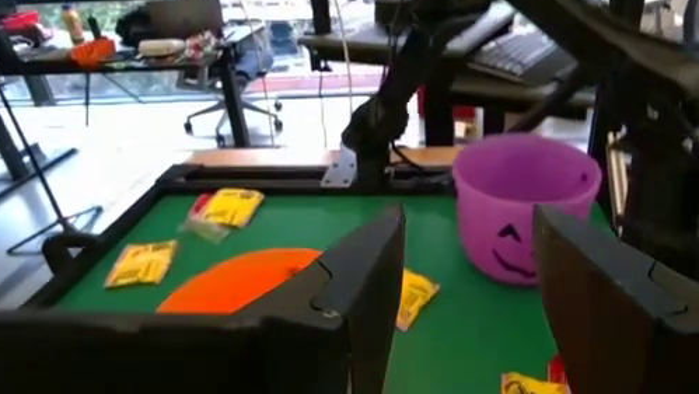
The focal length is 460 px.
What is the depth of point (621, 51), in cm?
35.8
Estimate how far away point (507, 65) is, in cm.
103.6
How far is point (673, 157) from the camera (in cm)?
34.4
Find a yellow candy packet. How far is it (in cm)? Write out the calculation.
Location: (142, 267)
Opposite edges: (112, 266), (169, 261)
Size in pixels = √((169 - 112)² + (266 - 261)²) = 57 px
True size ≈ 7.8 cm
Depth = focal length × true size / size in pixels = 460 × 7.8 / 57 = 62.9 cm
